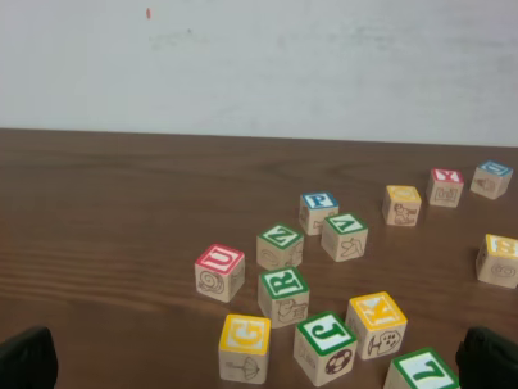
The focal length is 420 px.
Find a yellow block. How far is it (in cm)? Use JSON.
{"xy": [246, 330], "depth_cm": 26.9}
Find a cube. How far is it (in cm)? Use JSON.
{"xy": [375, 317], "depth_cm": 27.9}
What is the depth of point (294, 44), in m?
0.550
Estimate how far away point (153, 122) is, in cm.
62.6
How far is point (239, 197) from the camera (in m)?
0.472
